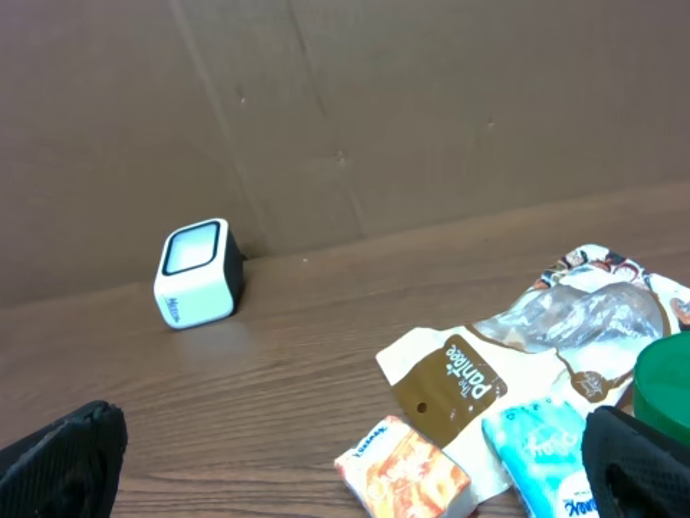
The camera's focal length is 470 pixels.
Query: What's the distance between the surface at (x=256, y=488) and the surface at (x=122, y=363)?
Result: 295 mm.
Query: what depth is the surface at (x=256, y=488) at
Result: 324 mm.
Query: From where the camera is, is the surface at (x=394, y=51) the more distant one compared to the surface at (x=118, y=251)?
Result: No.
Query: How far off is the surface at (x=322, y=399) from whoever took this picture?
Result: 383 mm.
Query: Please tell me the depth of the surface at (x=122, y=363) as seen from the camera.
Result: 543 mm.
